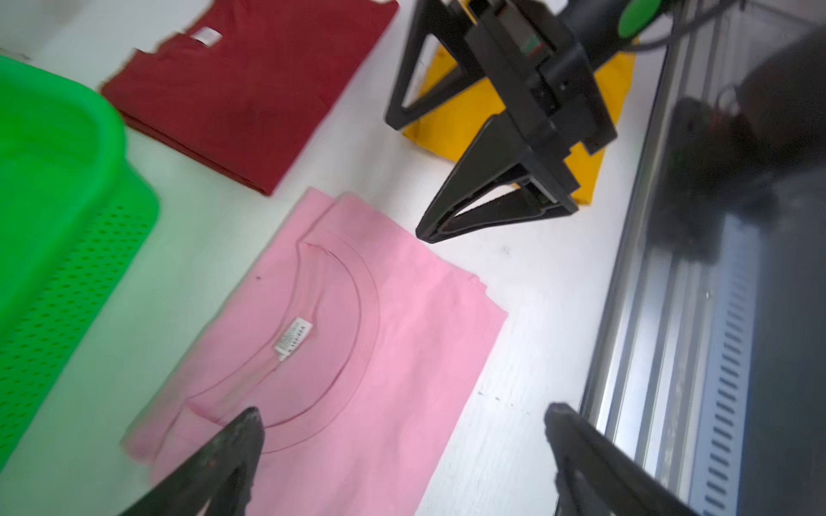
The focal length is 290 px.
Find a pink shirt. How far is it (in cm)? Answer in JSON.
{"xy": [358, 336], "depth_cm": 26.6}
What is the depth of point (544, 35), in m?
0.12
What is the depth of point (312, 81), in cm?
32.7
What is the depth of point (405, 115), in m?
0.20
